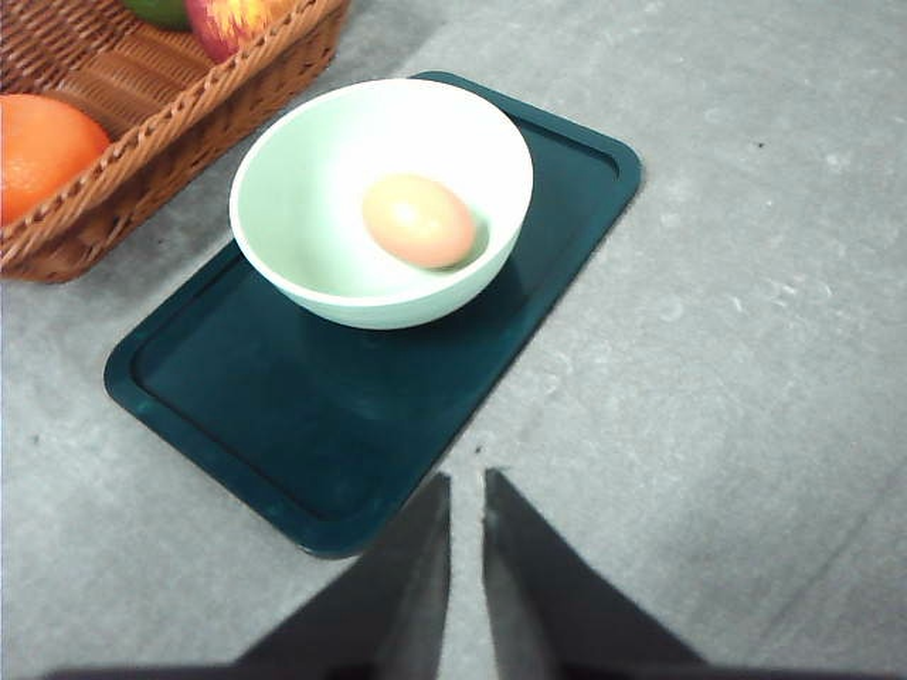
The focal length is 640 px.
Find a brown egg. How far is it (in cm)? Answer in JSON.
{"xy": [417, 218], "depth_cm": 29.3}
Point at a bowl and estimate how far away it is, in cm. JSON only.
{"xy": [303, 177], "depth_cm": 32.0}
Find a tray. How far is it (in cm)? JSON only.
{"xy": [319, 418], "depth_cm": 29.1}
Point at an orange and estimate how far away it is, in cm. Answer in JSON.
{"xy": [48, 140], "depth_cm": 31.1}
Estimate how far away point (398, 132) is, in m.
0.329
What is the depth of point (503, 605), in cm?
9.5
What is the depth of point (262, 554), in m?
0.264
